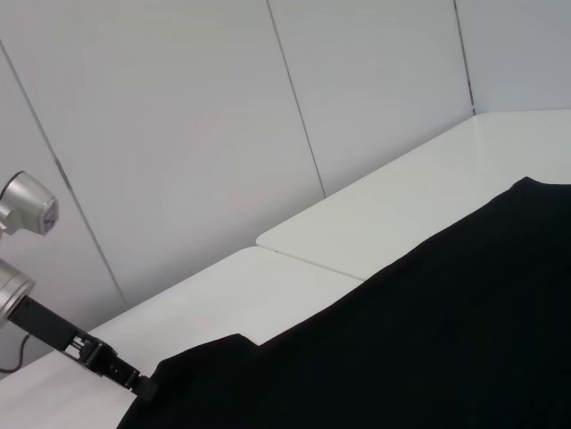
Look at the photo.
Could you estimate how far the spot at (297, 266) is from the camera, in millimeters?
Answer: 733 millimeters, roughly.
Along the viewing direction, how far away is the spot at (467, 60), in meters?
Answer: The depth is 1.08 meters.
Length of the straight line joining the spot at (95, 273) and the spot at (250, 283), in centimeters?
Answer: My estimate is 24 centimeters.
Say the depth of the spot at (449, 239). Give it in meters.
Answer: The depth is 0.66 meters.
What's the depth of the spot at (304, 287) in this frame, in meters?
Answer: I'd estimate 0.67 meters.
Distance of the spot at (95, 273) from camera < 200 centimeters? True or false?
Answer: true
